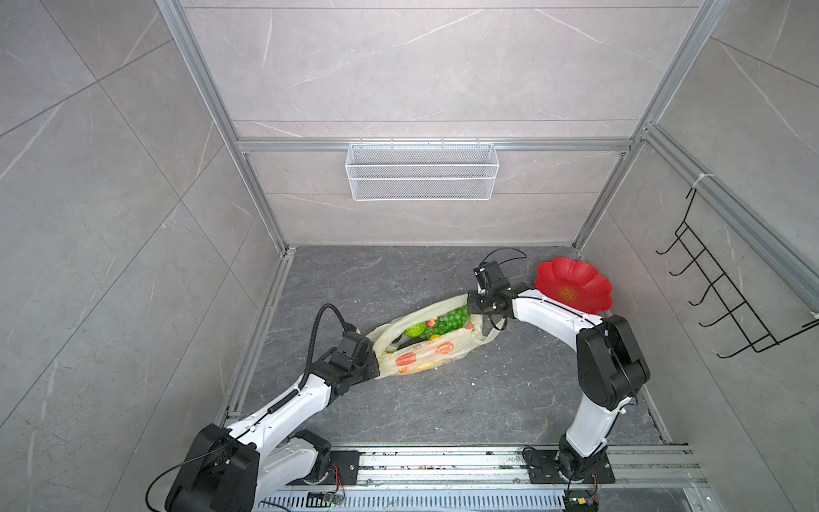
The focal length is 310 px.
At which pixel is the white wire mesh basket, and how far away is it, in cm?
(384, 176), 90.1 cm
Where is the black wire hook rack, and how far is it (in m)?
(687, 235), 0.774 m
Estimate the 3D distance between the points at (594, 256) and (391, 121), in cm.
89.3
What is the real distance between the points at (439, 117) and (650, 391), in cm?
101.0
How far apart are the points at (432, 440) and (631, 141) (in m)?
1.03
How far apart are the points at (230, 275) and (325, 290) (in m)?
0.29
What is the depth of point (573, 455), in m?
0.65
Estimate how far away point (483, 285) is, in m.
0.76
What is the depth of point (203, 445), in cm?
42.0
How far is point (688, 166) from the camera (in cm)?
74.7
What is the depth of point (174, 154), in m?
0.73
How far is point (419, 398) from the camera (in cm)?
86.0
